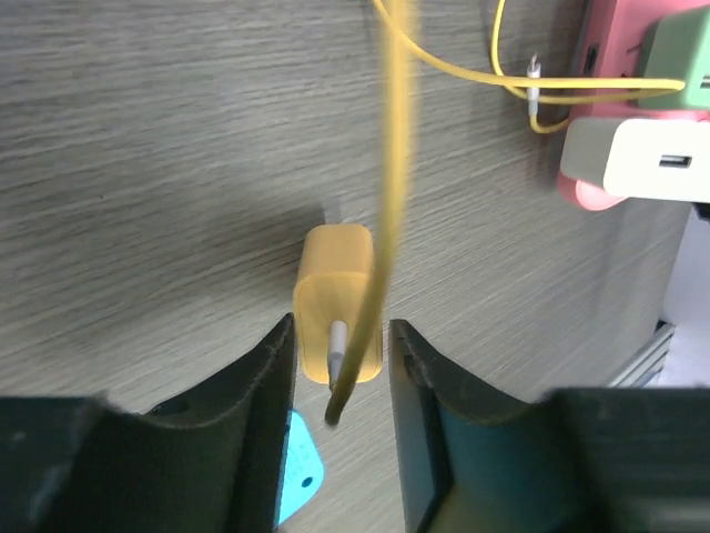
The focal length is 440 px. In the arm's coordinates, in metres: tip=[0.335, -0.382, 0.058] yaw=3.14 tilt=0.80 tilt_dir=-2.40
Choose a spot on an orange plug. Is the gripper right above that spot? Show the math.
Orange plug: at (338, 294)
Where the gripper would land: (286, 283)
Error right in the picture ≈ -0.007 m (measured parallel to the ground, though from here the point appears right of the landing spot)
Error up in the picture ≈ 0.014 m (measured parallel to the ground, though from here the point appears below the landing spot)
Picture right, in the arm's axes = (cos(yaw), sin(yaw)) = (cos(3.14), sin(3.14)) = (-1.000, 0.002)
Picture up, in the arm's axes = (-sin(yaw), cos(yaw)) = (-0.002, -1.000)
Move = error right × picture right + error up × picture up = -0.007 × (-1.000, 0.002) + 0.014 × (-0.002, -1.000) = (0.007, -0.014) m
New position = tip + move = (0.335, -0.382) + (0.007, -0.014) = (0.342, -0.396) m
Distance to move = √(0.007² + (-0.014)²) = 0.016 m
Lined up (within 0.02 m)? 0.016 < 0.02, so yes
